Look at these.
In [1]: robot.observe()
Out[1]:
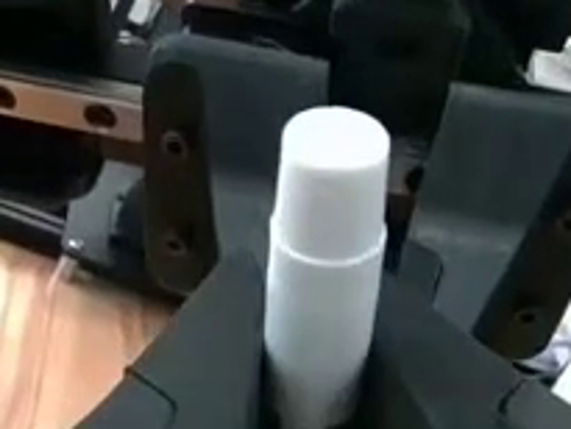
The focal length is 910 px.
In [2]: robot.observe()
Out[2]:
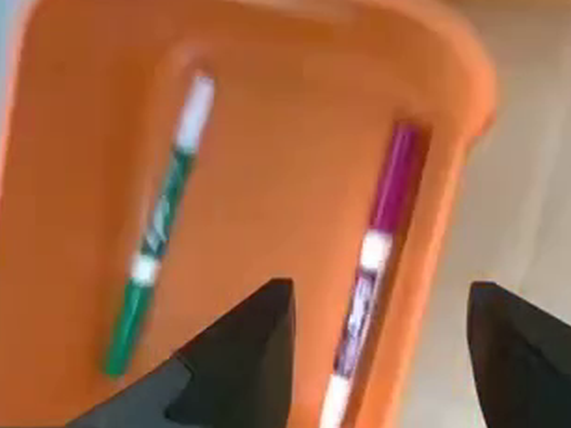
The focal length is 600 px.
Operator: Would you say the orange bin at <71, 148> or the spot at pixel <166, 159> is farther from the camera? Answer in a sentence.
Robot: Comparing the spot at pixel <166, 159> and the orange bin at <71, 148>, the more distant object is the spot at pixel <166, 159>.
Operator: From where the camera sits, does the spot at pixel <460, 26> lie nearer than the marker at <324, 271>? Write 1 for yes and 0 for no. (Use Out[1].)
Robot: 0
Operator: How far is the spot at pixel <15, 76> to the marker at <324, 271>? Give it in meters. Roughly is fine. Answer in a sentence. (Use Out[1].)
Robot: Between the spot at pixel <15, 76> and the marker at <324, 271>, the distance is 0.11 m.
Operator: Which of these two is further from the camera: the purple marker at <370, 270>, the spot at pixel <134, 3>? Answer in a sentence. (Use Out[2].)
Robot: When the purple marker at <370, 270> and the spot at pixel <134, 3> are compared by camera distance, the farther is the purple marker at <370, 270>.
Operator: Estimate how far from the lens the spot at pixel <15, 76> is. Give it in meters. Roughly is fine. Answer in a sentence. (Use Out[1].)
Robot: Relative to the camera, the spot at pixel <15, 76> sits at a depth of 0.17 m.
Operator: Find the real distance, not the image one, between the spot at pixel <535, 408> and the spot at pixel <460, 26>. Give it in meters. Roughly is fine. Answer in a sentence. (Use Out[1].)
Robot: The estimated distance from the spot at pixel <460, 26> to the spot at pixel <535, 408> is 0.10 m.
